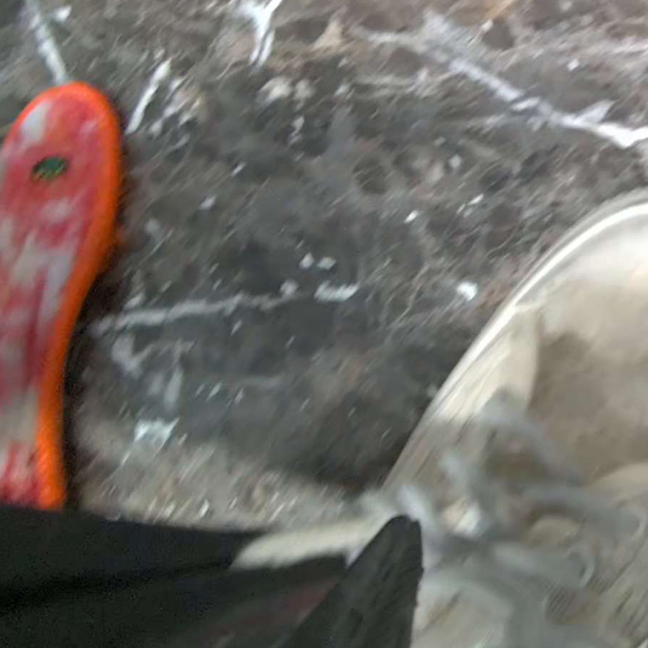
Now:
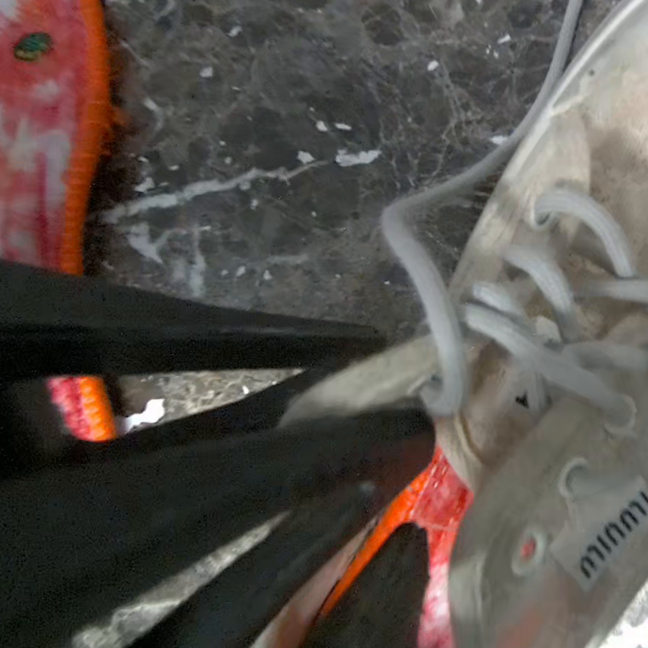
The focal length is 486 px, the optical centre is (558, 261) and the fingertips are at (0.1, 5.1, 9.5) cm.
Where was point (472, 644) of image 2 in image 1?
out of view
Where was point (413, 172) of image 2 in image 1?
[384, 310]
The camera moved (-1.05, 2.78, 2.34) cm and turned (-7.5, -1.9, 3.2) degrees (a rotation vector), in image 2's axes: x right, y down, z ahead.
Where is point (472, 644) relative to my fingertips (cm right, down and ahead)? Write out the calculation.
Same point in image 1: out of view, so can't triangulate
Estimated depth ~ 9.4 cm
Right of the camera ~ -1.7 cm
Down from the camera ~ 6.9 cm
From the fingertips = (right, down, depth) - fingertips = (-1.7, 6.9, 9.4) - (0.1, 5.1, 9.5) = (-1.8, 1.8, -0.1) cm
If I closed now, would that point be between the fingertips? maybe
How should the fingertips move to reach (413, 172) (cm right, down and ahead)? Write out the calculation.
Same point in image 1: (384, 310)
Lens distortion: small, but non-square pixels can throw off triangulation
Estimated depth ~ 18.4 cm
Right of the camera ~ -5.5 cm
Down from the camera ~ -3.2 cm
From the fingertips = (right, down, depth) - fingertips = (-5.5, -3.2, 18.4) - (0.1, 5.1, 9.5) = (-5.6, -8.3, 8.9) cm
If I closed now, would that point be between the fingertips? no
